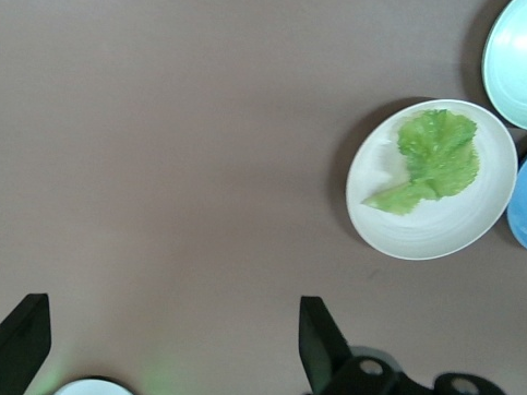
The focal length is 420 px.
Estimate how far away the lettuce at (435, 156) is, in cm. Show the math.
True size: about 14.4 cm
Opposite edges: (407, 213), (457, 114)
Size in pixels = sqrt((457 - 407)^2 + (213 - 114)^2) = 111 px
Depth = focal length * true size / size in pixels = 420 * 14.4 / 111 = 54.5 cm
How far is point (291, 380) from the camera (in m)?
0.68
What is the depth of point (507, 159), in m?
0.55
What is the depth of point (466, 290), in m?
0.64
